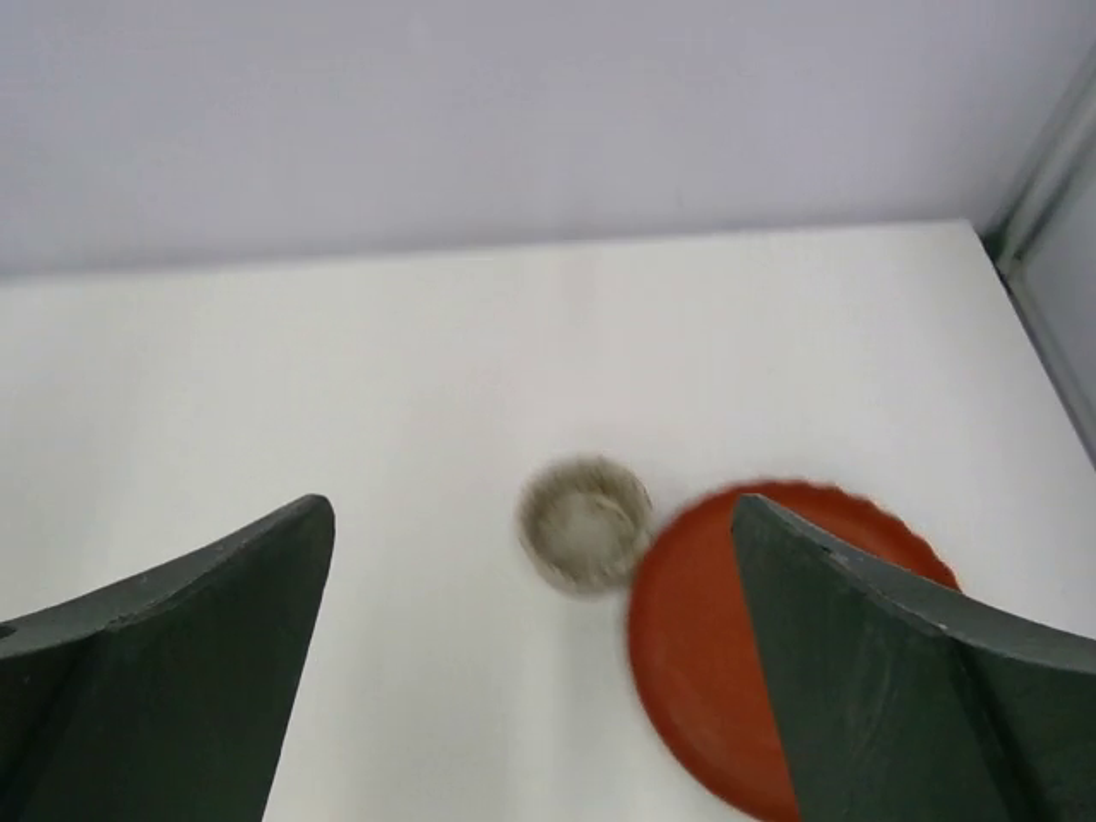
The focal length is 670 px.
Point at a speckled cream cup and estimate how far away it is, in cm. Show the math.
Position in the image: (584, 509)
Endpoints: (584, 458), (584, 593)
Size in pixels = 593 - 458 = 135 px
Actual size: about 7.5 cm
Depth = focal length * actual size / size in pixels = 670 * 7.5 / 135 = 37.2 cm
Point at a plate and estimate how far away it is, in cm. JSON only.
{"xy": [697, 675], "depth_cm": 33.8}
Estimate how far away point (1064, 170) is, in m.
0.456
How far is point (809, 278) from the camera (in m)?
0.491
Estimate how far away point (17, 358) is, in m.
0.513
